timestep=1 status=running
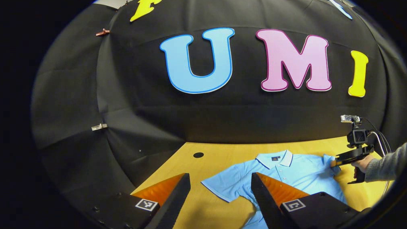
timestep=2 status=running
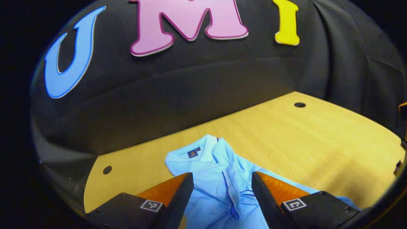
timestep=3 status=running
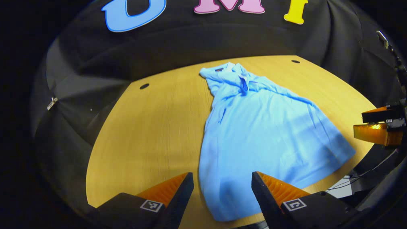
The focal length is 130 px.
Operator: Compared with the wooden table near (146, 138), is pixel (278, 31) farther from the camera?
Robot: Yes
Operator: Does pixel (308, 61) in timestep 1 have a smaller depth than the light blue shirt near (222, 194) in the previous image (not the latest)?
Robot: No
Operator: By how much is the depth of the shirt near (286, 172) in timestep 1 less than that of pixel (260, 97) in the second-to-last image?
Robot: 5.0 inches
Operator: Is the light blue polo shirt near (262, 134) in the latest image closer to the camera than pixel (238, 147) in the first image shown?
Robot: Yes
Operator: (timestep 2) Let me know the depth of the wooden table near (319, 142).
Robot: 9.0 inches
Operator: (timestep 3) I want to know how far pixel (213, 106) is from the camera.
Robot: 13.2 inches
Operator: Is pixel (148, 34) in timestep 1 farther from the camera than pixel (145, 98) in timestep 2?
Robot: Yes
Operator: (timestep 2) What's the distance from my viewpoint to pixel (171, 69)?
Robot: 13.2 inches
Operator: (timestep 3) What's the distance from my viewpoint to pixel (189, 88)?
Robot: 18.7 inches
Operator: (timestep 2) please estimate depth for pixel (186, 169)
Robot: 11.8 inches
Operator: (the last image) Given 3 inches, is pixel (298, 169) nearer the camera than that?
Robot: No
